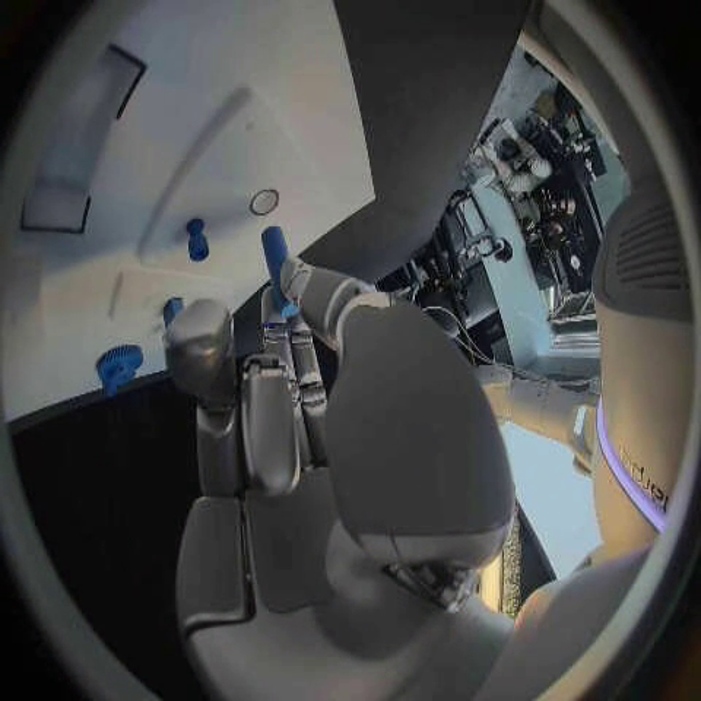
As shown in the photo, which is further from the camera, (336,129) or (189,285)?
(189,285)

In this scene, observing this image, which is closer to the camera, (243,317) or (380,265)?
(243,317)

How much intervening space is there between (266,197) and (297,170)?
0.089ft

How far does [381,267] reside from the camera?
1.621 feet

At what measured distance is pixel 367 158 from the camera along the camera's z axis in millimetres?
138

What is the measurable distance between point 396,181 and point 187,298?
0.243 m

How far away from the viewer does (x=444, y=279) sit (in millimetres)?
518

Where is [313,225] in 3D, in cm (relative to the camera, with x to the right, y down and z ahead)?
(-3.4, -10.3, 18.7)

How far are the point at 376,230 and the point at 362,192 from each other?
106 millimetres

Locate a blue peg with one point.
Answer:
(273,250)

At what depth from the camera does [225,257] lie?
0.477ft

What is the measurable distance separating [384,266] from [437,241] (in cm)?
17.6

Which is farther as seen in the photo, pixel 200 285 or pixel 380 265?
pixel 380 265

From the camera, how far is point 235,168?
0.084m

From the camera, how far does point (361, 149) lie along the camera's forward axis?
126 mm

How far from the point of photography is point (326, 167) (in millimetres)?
126

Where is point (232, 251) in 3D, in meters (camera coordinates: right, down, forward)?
(-0.099, -0.068, 0.146)

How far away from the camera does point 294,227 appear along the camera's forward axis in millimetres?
171
